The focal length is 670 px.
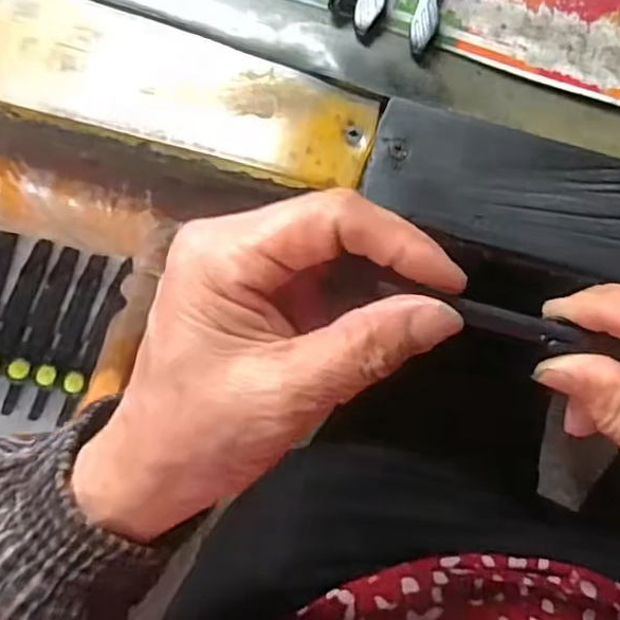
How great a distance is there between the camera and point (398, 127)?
0.262 metres

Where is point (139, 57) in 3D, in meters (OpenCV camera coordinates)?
(-0.067, -0.105, 0.280)

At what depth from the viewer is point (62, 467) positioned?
22.9 cm

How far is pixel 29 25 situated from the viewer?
28.6 centimetres

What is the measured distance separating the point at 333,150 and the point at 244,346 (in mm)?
108

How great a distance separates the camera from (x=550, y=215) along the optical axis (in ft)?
0.835

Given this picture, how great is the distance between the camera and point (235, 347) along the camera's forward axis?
19.8 centimetres

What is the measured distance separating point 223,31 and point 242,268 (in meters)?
0.135

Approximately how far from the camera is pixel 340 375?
0.197 m

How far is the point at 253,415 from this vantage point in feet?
0.644

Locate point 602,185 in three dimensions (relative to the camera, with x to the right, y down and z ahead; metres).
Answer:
(0.120, -0.051, 0.252)

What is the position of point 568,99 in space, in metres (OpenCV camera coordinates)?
(0.113, -0.092, 0.266)

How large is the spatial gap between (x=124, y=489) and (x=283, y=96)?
153 millimetres

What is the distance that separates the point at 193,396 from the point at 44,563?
0.071 m

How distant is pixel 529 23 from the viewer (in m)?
0.270

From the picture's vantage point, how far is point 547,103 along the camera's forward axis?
0.267 metres
